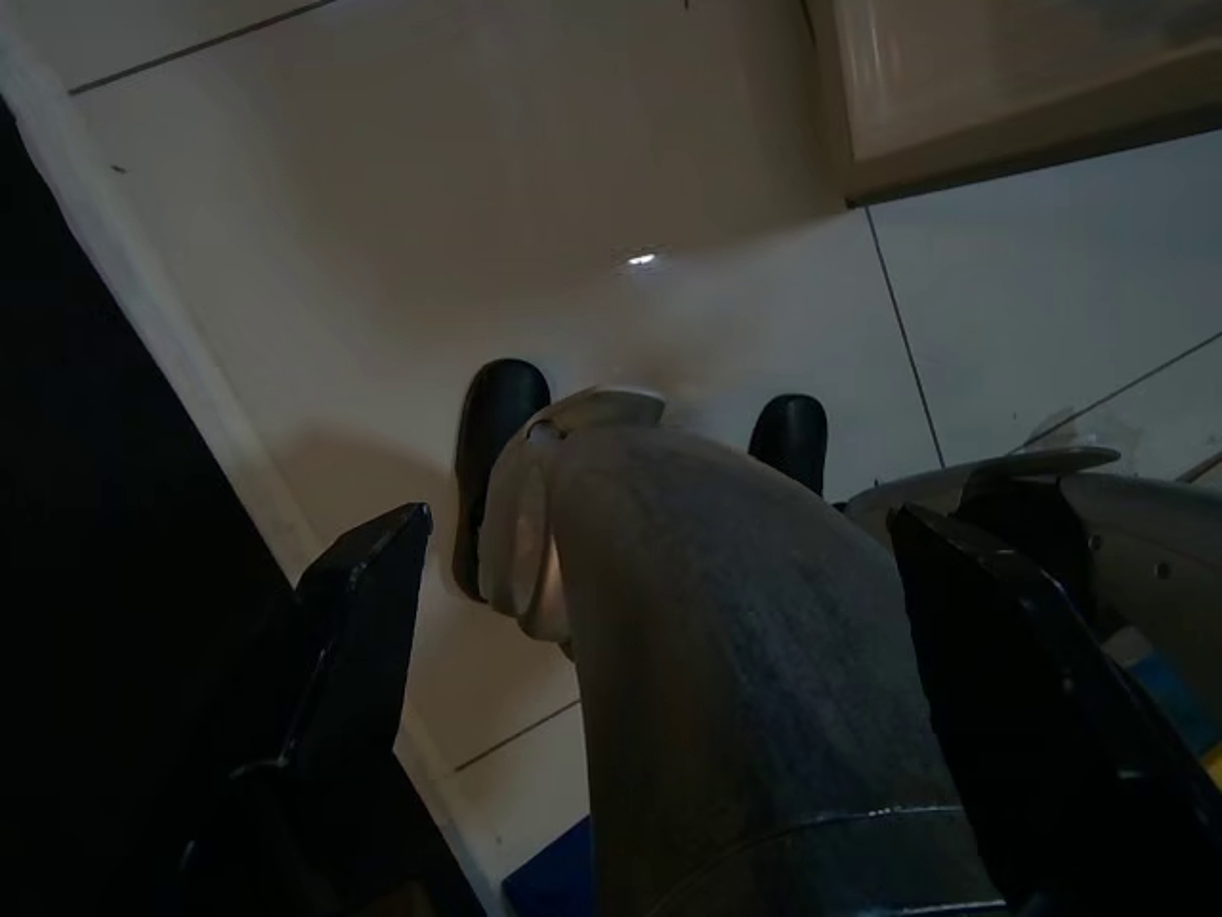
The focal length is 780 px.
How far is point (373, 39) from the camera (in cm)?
54.7
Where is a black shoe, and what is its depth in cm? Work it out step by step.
Pixel: (506, 392)
Endpoints: (452, 566), (520, 361)
Size in the image = √((520 - 452)² + (566 - 361)²) = 216 px
True size ≈ 17.0 cm
Depth = focal length × true size / size in the image = 780 × 17.0 / 216 = 61.4 cm
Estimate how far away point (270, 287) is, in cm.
55.3
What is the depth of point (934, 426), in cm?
70.7
